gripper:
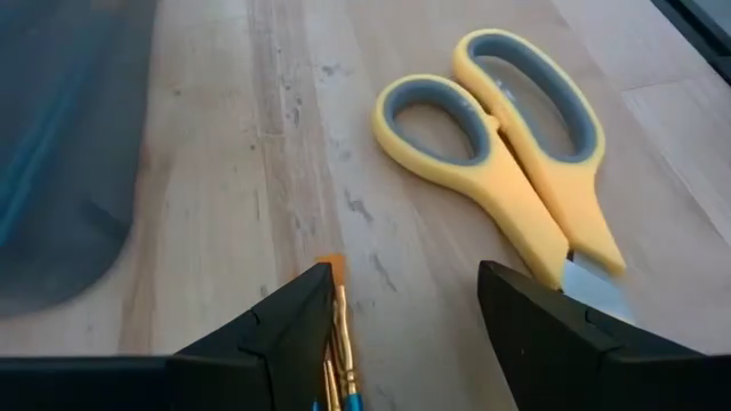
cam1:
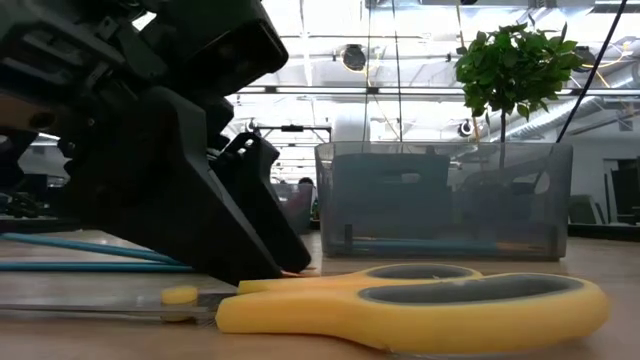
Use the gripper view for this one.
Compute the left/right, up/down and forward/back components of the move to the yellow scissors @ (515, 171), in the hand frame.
Right 1.3 in; up 1.1 in; forward 0.4 in.
